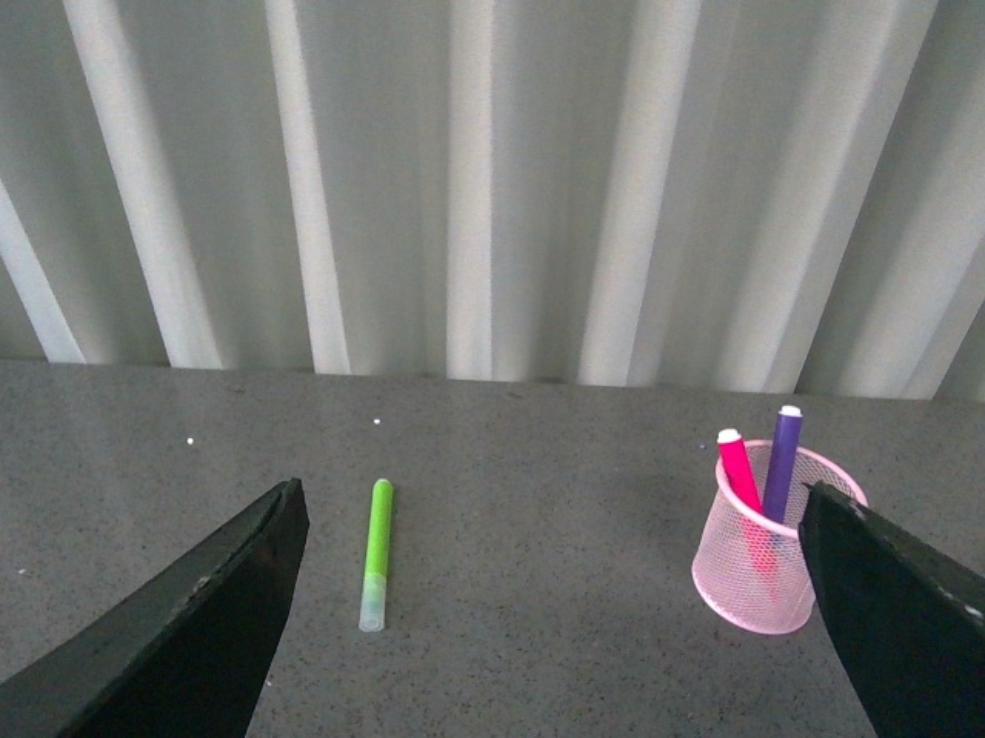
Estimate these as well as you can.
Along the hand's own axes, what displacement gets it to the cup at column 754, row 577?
6.2 in right / 9.2 in down / 7.7 in forward

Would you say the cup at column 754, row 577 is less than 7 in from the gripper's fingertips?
no

